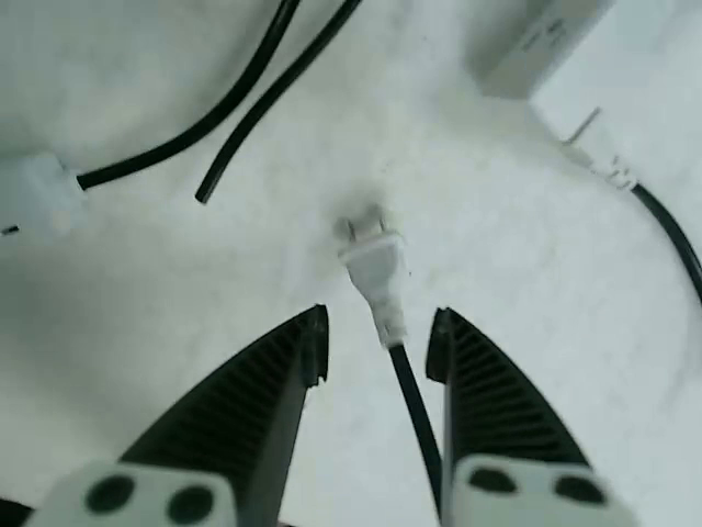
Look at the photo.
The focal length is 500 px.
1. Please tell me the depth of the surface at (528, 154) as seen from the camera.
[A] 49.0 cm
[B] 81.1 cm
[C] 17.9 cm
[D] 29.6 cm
C
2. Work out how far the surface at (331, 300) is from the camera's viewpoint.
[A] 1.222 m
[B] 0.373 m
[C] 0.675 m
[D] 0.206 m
D
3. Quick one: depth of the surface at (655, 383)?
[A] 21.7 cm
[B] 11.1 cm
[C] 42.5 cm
A
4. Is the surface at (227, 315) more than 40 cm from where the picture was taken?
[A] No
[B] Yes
A
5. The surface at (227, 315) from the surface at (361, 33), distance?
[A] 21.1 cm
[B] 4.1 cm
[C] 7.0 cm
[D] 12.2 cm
D
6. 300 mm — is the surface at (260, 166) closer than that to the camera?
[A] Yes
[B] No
A
